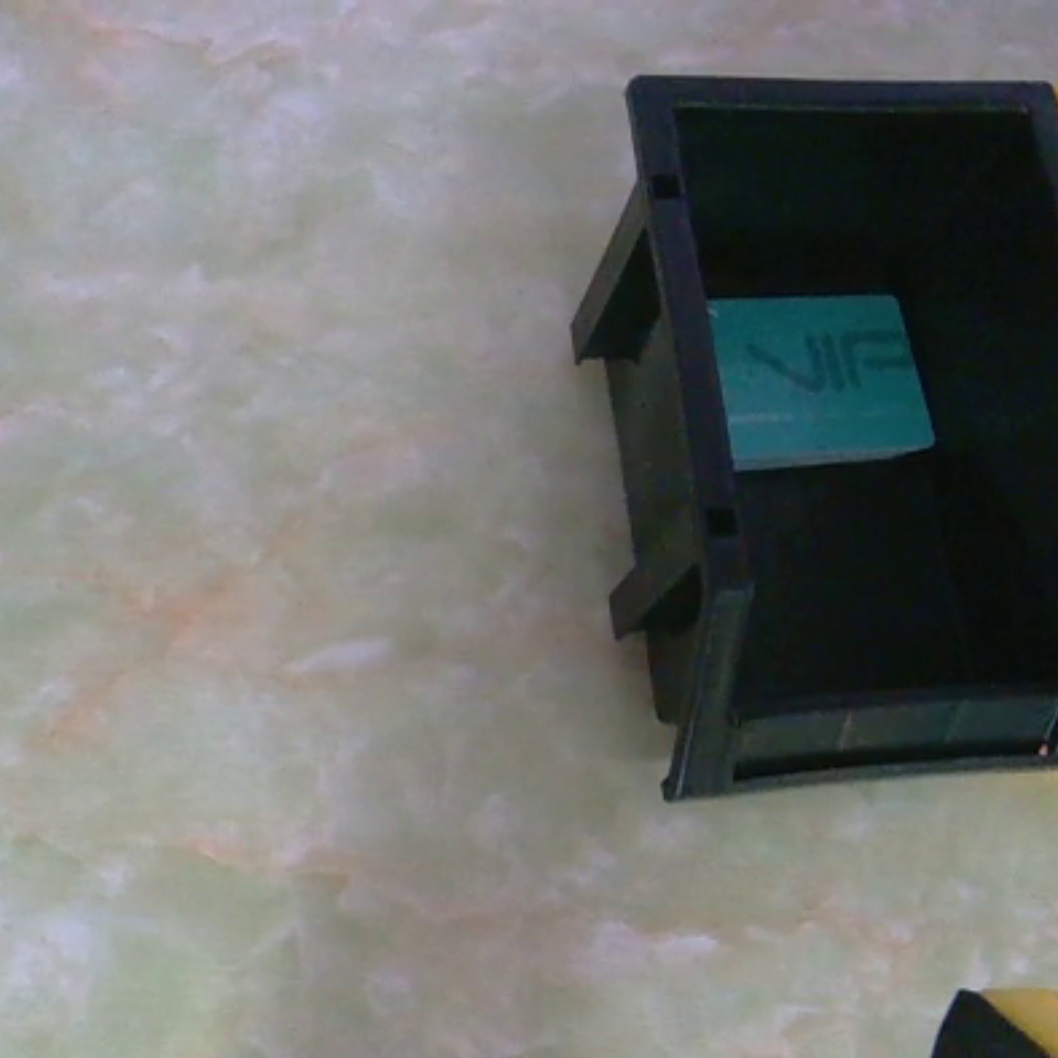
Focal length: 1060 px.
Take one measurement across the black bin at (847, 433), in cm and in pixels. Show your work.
True size ≈ 18.0 cm
Opposite edges: (851, 85), (909, 770)
Apparent size = √((909 − 851)² + (770 − 85)²) = 687 px
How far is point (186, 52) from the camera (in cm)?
35.2
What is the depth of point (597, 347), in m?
0.322
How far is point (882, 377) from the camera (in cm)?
33.1
